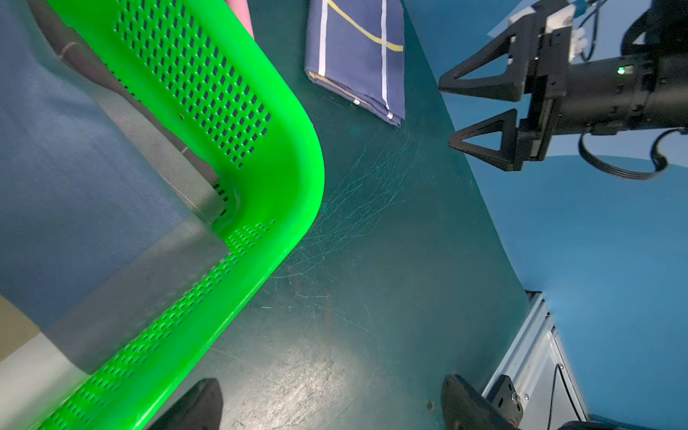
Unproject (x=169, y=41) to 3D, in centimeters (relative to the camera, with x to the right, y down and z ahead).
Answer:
(-12.3, -11.5, 18.2)

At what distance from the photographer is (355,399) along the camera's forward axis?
276mm

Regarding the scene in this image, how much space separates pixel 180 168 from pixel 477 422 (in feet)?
0.680

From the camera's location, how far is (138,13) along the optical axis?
0.179 metres

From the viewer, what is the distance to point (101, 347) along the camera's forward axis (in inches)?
5.50

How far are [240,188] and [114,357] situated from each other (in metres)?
0.137

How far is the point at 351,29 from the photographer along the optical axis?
1.138 ft

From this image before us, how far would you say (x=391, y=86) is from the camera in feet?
1.228

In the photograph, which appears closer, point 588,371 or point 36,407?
point 36,407

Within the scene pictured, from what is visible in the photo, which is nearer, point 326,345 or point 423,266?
point 326,345

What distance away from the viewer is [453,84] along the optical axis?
253 mm

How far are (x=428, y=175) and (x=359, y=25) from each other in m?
0.216

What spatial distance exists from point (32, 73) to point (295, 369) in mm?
258

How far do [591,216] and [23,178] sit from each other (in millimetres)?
618

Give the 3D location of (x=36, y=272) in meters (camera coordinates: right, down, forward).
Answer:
(-0.160, 0.028, 0.131)

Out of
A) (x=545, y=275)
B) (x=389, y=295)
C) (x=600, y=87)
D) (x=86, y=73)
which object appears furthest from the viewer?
(x=545, y=275)

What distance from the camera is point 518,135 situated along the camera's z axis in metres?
0.254

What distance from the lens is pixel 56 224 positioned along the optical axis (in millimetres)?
137

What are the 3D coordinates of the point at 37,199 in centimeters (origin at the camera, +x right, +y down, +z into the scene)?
(-16.3, -0.8, 13.4)

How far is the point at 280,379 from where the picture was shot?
0.237 metres

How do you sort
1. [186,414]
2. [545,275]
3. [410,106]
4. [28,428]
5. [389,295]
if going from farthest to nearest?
[545,275] → [410,106] → [389,295] → [28,428] → [186,414]

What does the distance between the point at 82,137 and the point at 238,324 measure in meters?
0.163

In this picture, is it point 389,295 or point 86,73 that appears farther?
point 389,295
